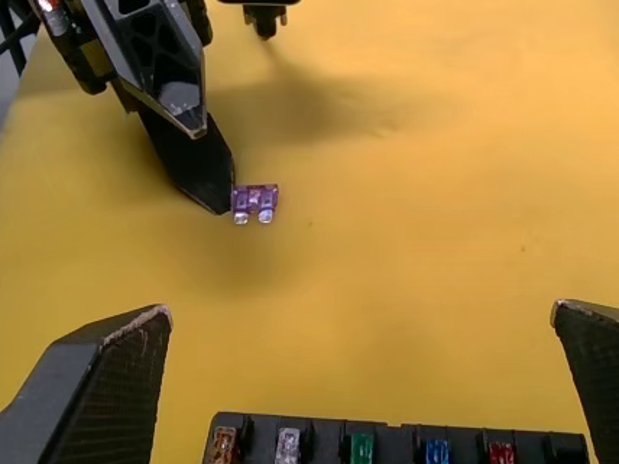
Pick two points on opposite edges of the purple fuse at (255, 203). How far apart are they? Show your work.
Physical size ~ 1.9 cm
Edges: (231, 205), (276, 203)
Apparent size = sqrt((276 - 231)**2 + (205 - 203)**2) = 45 px
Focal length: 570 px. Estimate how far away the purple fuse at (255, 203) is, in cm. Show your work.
Depth = focal length * physical size / apparent size = 570 * 1.9 / 45 = 24.1 cm
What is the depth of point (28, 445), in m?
0.06
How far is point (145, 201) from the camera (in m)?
0.24
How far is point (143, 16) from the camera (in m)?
0.18
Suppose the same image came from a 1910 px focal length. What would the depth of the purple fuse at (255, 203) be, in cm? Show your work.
Depth = focal length * physical size / apparent size = 1910 * 1.9 / 45 = 80.6 cm
